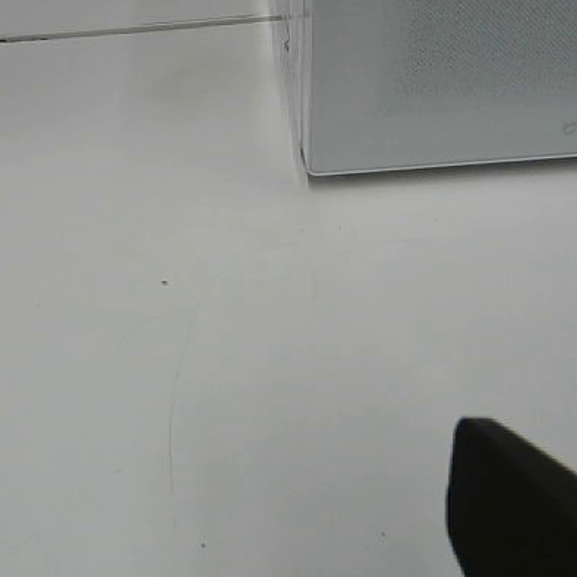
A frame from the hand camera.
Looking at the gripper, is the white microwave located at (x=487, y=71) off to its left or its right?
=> right
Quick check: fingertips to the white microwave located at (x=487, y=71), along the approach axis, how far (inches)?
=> 15.2
